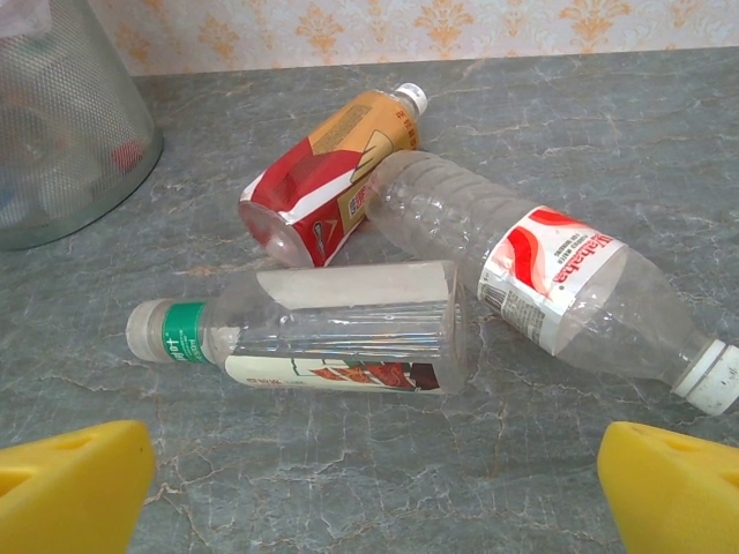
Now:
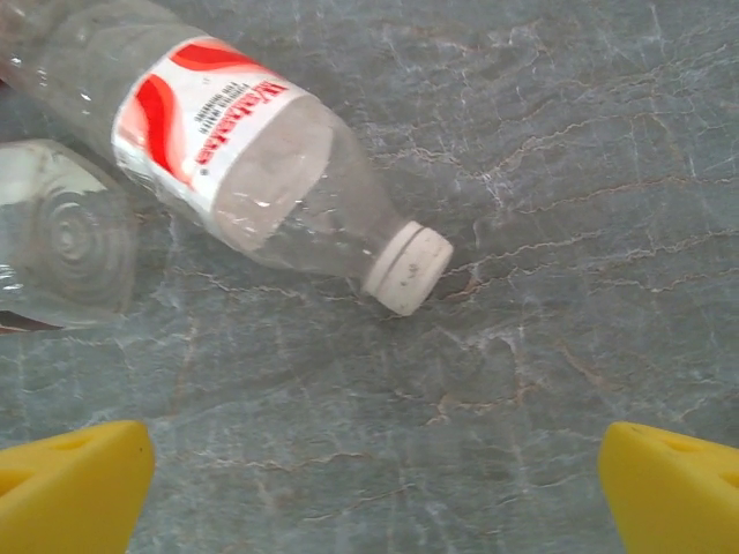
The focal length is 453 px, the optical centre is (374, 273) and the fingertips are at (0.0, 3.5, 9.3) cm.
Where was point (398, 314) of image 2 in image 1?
[704, 415]
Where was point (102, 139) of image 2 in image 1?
[471, 264]
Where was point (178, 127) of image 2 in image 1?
[541, 258]
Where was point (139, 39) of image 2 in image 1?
[504, 206]
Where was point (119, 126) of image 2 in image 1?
[492, 256]
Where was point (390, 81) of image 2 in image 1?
[648, 242]
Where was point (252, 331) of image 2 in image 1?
[555, 419]
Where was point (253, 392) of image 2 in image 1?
[560, 469]
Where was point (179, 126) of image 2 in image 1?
[542, 258]
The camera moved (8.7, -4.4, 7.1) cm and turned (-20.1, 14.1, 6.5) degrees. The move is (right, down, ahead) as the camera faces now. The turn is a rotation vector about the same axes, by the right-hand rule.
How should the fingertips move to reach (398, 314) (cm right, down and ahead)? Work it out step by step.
Match in image 1: (704, 415)
Lens distortion: small
Without the rotation = (704, 415) rotated by (20.1, -14.1, -6.5) degrees = (553, 218)
Parallax in x = 553 - 398 = 155 px
Pixels from centre = 553 - 374 = 179 px
Depth = (focal length × move right - pixels from centre × move ahead) / parallax = (453 × 8.7 - 179 × 7.1) / 155 = (3941.1 - 1270.9) / 155 = 2670.2 / 155 = 17.2 cm
Right of the camera = (x - centre x) × depth / focal length = (398 - 374) × 17.2 / 453 = 0.9 cm
Down from the camera = (y - centre y) × depth / focal length = (314 - 273) × 17.2 / 453 = 1.6 cm
From the fingertips = (right, down, depth) - fingertips = (0.9, 1.6, 17.2) - (0.0, 3.5, 9.3) = (0.9, -1.9, 7.9) cm
Is that point where the fingertips would close? no
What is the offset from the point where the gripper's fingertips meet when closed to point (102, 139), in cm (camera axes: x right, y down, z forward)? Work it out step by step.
Match in image 1: (471, 264)
Lens distortion: small
Without the rotation = (471, 264) rotated by (20.1, -14.1, -6.5) degrees = (349, 93)
Parallax in x = 349 - 102 = 247 px
Pixels from centre = 349 - 374 = -25 px
Depth = (focal length × move right - pixels from centre × move ahead) / parallax = (453 × 8.7 - (-25) × 7.1) / 247 = (3941.1 - (-177.5)) / 247 = 4118.6 / 247 = 16.7 cm
Right of the camera ≈ -10.2 cm
Down from the camera ≈ -5.0 cm
From the fingertips = (right, down, depth) - fingertips = (-10.2, -5.0, 16.7) - (0.0, 3.5, 9.3) = (-10.2, -8.5, 7.4) cm
Is that point where the fingertips would close? no
